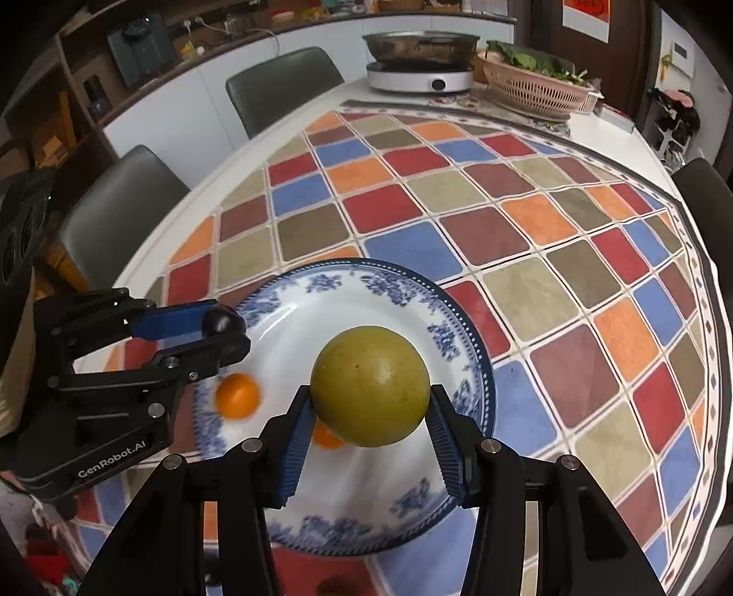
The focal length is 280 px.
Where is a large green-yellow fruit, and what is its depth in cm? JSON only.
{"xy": [370, 381], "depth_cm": 9.7}
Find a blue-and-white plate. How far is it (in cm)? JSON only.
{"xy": [360, 499], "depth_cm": 14.6}
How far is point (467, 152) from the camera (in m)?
0.316
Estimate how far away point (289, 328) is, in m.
0.212
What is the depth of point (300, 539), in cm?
13.0
